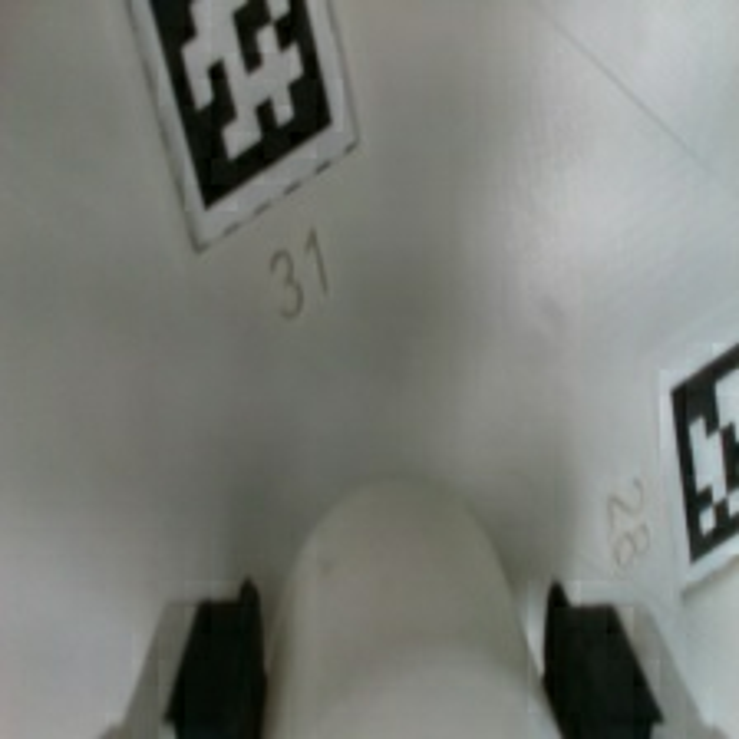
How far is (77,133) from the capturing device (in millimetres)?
92

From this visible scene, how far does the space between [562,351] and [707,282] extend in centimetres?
4.5

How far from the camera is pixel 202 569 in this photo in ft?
0.289

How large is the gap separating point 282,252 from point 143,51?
1.56 inches

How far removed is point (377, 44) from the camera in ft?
0.255

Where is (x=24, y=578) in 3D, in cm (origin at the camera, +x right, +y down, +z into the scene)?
(-6.6, 2.3, 9.8)

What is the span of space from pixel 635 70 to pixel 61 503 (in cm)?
11.2

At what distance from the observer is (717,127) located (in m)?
0.104

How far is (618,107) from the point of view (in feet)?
0.336

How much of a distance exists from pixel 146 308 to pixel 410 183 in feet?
0.140

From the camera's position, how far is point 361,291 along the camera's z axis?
0.083 metres

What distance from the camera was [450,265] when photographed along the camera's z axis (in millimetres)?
83

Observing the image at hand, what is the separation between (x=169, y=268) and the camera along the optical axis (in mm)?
81

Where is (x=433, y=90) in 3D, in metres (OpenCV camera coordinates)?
(0.009, -0.023, 0.079)

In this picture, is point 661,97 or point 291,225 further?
point 661,97

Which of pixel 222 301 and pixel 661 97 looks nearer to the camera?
pixel 222 301
